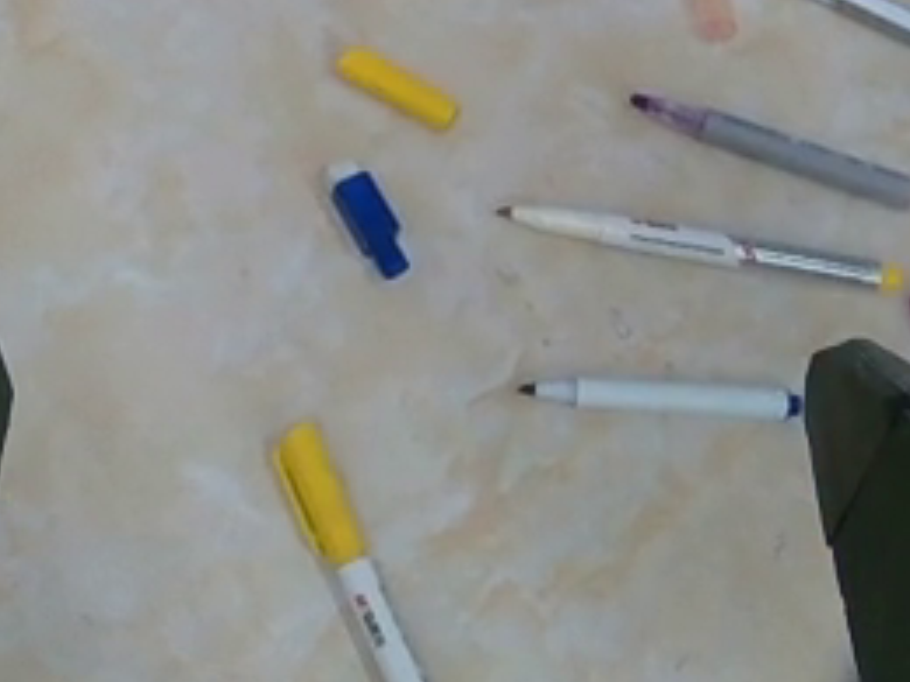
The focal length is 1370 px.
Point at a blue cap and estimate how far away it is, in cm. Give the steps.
Location: (358, 201)
Opposite edges: (340, 166), (399, 273)
Span in pixels = √((399 - 340)² + (273 - 166)²) = 122 px
True span ≈ 3.8 cm
Depth = focal length · true span / span in pixels = 1370 · 3.8 / 122 = 42.7 cm
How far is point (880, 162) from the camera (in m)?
0.47
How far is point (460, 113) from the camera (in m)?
0.46
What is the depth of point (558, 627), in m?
0.39
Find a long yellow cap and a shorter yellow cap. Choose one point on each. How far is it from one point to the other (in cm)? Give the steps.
Long yellow cap: at (309, 480), depth ≈ 38.7 cm
Shorter yellow cap: at (365, 68), depth ≈ 44.8 cm
Difference across the image ≈ 12.3 cm
Depth difference = 44.8 - 38.7 = 6.1 cm
Total distance = √(difference across the image² + depth difference²) = √(12.3² + 6.1²) = 13.7 cm
